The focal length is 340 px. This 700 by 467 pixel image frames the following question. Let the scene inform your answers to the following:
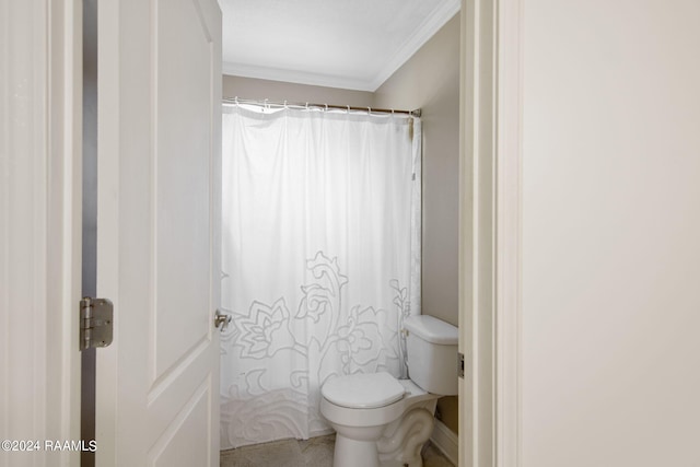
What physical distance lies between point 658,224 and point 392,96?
221 cm

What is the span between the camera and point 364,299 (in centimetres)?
228

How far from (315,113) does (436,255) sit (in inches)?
47.0

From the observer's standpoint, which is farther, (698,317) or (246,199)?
(246,199)

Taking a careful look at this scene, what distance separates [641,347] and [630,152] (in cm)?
54

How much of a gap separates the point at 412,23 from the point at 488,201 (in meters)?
1.92

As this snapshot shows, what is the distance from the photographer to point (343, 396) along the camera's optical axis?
1.75 meters

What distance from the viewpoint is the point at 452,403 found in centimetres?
195

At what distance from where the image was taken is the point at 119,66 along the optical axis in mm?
615

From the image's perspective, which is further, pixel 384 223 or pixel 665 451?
pixel 384 223

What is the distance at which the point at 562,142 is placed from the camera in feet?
2.76

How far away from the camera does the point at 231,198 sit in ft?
6.89

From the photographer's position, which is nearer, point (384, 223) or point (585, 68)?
point (585, 68)

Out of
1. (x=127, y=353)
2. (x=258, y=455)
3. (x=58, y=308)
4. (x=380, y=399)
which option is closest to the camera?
(x=58, y=308)

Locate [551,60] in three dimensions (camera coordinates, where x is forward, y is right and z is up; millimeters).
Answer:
(824, 484, 414)

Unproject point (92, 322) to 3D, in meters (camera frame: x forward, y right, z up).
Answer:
(0.57, -0.43, -0.15)

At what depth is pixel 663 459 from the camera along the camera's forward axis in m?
0.98

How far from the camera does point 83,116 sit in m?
0.66

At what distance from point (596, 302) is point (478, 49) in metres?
0.70

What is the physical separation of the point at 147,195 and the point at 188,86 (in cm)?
41

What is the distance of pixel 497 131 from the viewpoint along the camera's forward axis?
0.76 m

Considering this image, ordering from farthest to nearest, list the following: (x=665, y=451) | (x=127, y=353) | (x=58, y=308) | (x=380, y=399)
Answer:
(x=380, y=399) > (x=665, y=451) > (x=127, y=353) > (x=58, y=308)

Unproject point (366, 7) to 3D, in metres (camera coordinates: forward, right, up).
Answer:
(2.04, 0.10, 1.34)
